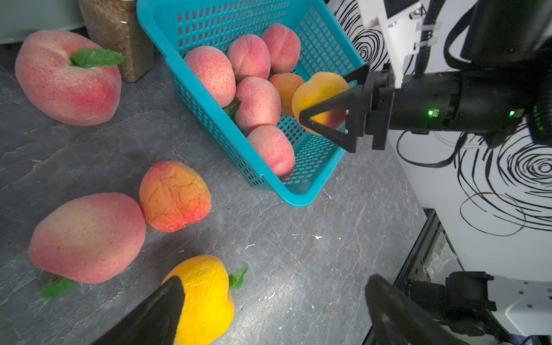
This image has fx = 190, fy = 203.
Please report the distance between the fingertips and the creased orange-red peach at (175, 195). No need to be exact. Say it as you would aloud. One hundred forty-two millimetres
